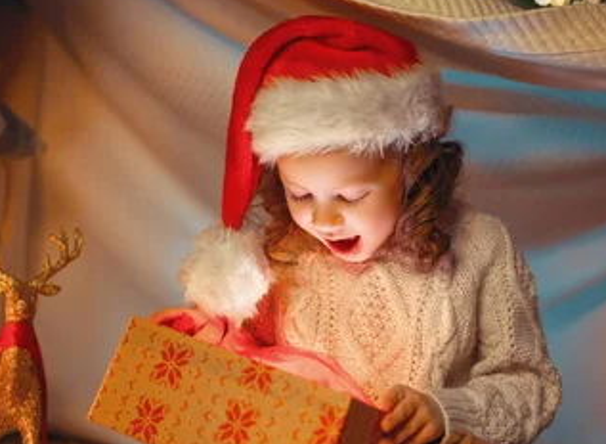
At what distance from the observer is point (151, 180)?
1.77 metres

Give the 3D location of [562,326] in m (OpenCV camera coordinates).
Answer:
(0.42, 0.17, 1.90)

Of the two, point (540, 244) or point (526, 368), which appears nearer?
point (526, 368)

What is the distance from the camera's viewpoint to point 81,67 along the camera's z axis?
174cm

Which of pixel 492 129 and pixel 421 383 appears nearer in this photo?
pixel 421 383

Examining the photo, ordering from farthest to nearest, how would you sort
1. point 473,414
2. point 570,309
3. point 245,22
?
point 570,309
point 245,22
point 473,414

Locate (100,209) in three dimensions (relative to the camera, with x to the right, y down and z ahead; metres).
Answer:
(-0.30, -0.02, 1.79)

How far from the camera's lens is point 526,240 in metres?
1.83

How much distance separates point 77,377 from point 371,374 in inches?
27.0

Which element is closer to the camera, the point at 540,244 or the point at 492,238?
the point at 492,238

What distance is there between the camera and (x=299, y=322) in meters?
1.32

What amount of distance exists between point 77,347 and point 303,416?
890 mm

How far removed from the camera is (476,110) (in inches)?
67.1

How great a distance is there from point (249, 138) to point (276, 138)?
0.06 meters

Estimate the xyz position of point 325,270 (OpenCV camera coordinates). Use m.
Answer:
(0.03, 0.05, 1.32)

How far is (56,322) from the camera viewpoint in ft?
6.03

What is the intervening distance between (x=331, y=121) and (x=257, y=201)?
13.0 inches

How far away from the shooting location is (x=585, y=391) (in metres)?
1.89

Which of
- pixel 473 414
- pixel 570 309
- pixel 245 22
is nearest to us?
pixel 473 414

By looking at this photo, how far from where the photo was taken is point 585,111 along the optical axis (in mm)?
1716

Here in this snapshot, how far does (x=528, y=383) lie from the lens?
4.11 ft

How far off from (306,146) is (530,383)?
13.9 inches

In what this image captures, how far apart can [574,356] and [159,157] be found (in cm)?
73
